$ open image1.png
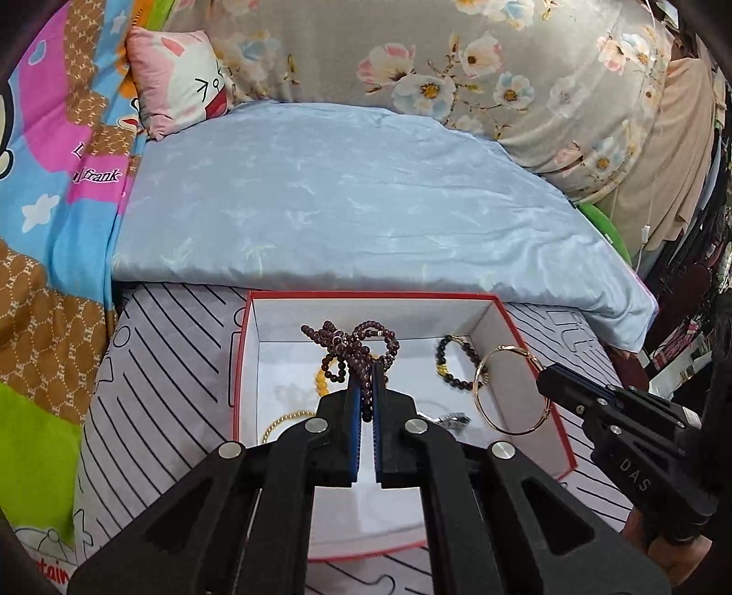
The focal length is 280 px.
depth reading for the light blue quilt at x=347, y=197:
39.0cm
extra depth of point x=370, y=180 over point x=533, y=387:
25.1cm
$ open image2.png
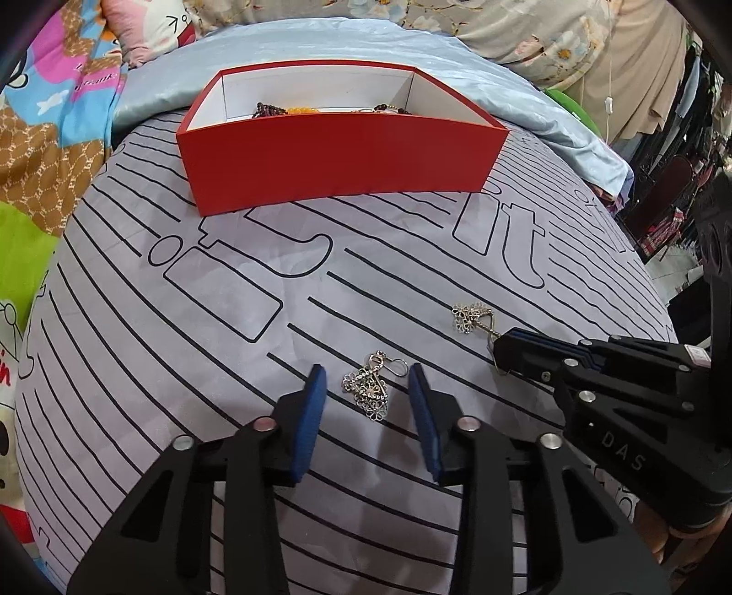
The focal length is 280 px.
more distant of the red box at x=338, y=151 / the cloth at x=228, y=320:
the red box
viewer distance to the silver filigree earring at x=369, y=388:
12.8cm
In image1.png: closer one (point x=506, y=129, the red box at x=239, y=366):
the red box at x=239, y=366
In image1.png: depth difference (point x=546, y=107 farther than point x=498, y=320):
47.6cm
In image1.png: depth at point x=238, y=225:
29.5cm
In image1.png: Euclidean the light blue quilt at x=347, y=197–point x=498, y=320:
26.6cm
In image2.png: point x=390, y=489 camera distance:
10.5cm
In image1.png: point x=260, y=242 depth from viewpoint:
28.4cm
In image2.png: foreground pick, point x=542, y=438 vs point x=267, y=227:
point x=542, y=438
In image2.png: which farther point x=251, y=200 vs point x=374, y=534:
point x=251, y=200
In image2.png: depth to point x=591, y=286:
19.0cm
